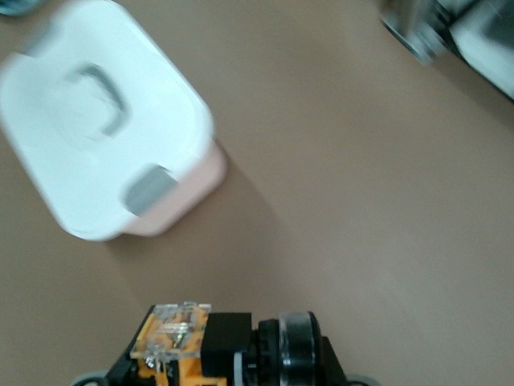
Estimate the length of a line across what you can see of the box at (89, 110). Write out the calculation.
True size ~ 34.4 cm
Edges: (31, 41), (179, 219)
Size in pixels = sqrt((179 - 31)**2 + (219 - 41)**2) = 231 px
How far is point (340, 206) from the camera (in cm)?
52.7
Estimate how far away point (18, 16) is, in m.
0.770
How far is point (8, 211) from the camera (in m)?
0.669
